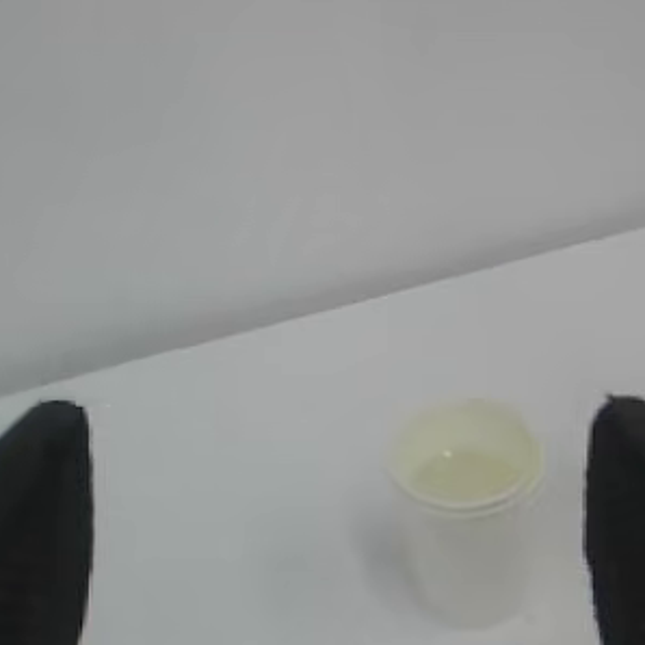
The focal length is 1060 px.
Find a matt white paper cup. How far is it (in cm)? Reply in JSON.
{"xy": [464, 462], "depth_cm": 48.6}
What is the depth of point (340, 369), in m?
0.683
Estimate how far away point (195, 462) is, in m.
0.621
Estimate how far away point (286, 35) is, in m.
0.665
